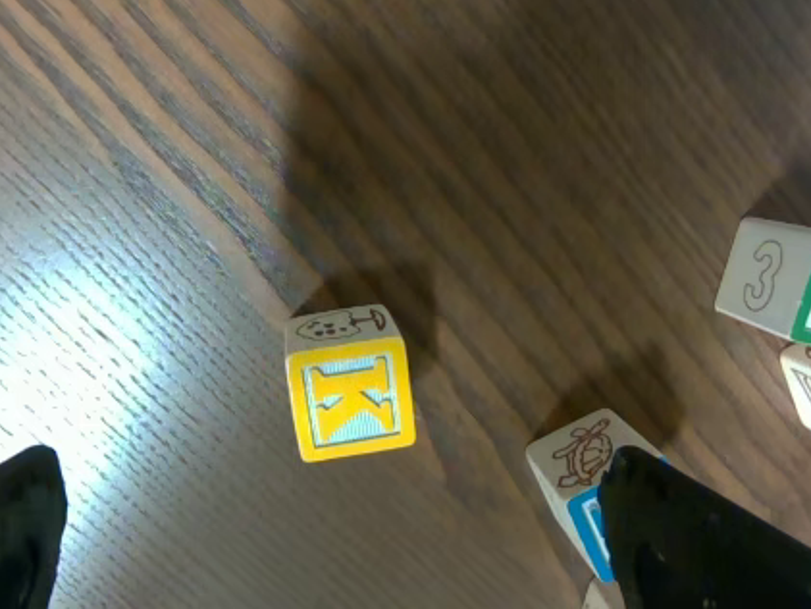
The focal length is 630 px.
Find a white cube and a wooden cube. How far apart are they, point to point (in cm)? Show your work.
White cube: at (569, 455), depth ≈ 18.3 cm
Wooden cube: at (347, 365), depth ≈ 15.4 cm
Gap across the image ≈ 7.3 cm
Depth gap = 18.3 - 15.4 = 2.9 cm
Total distance = sqrt(gap across the image^2 + depth gap^2) = sqrt(7.3^2 + 2.9^2) = 7.9 cm
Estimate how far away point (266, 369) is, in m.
0.184
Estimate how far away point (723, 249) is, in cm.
18.7
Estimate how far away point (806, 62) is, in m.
0.177
